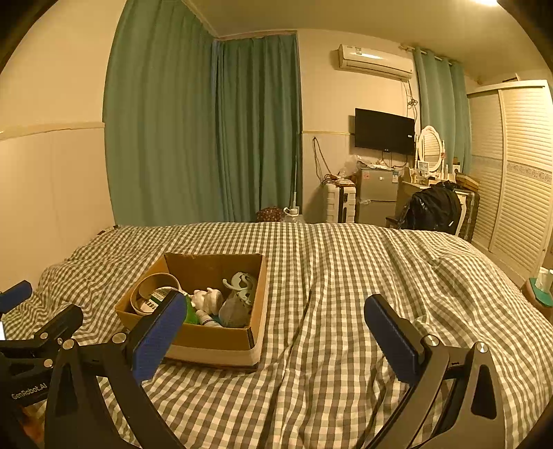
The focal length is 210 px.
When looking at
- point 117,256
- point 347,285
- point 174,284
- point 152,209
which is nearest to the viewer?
point 174,284

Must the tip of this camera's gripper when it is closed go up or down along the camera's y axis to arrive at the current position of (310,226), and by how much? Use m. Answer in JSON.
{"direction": "up", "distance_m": 0.054}

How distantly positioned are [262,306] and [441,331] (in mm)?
309

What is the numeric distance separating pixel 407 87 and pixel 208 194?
8.686 feet

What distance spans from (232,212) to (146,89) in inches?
68.35

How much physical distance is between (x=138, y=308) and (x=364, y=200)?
6.412ft

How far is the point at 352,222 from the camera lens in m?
1.912

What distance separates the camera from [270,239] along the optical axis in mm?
635

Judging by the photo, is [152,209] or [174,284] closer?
[174,284]

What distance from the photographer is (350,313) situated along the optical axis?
35.4 cm

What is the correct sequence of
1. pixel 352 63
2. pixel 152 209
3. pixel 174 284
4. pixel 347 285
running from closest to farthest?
pixel 174 284 < pixel 347 285 < pixel 152 209 < pixel 352 63

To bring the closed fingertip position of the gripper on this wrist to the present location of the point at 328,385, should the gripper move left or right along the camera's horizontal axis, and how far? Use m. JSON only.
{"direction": "right", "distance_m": 0.068}

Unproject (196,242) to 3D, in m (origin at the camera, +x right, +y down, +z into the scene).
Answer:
(-0.251, 0.035, 0.633)

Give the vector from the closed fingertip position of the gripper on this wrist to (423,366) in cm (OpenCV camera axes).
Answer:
(5.2, 1.3, -7.8)

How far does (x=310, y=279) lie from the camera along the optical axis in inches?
18.34

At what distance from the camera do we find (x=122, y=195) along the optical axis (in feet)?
2.845

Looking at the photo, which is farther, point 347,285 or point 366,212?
point 366,212

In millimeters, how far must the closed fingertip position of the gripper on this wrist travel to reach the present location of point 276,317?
275

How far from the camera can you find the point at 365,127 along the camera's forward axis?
1.941 meters

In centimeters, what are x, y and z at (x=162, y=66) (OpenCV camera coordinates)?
(-78.0, -113.5, 97.3)

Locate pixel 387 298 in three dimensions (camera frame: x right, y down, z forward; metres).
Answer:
(0.214, 0.130, 0.356)

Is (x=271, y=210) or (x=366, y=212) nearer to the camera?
(x=366, y=212)

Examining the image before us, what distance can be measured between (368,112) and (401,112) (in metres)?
0.453

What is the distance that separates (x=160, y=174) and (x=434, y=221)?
1797 millimetres

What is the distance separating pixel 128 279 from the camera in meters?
0.447

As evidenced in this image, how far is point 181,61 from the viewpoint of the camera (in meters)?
1.184

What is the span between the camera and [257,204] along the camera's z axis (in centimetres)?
248.9
